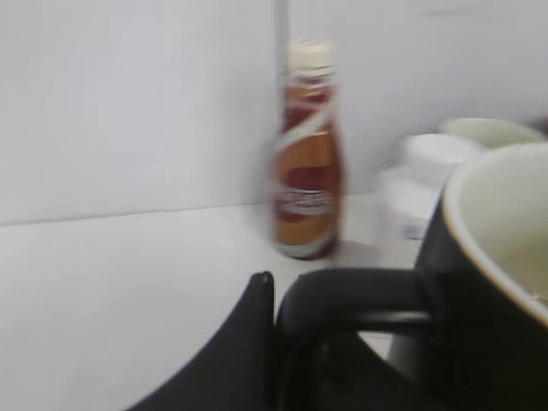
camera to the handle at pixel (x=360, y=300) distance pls I'd estimate 7.7 centimetres.
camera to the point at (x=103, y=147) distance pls I'd estimate 34.3 centimetres.
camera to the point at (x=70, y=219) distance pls I'd estimate 37.2 centimetres.
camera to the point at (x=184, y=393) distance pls I'd estimate 6.5 centimetres.
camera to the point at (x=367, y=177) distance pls I'd estimate 41.1 centimetres.
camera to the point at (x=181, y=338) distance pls I'd estimate 26.2 centimetres.
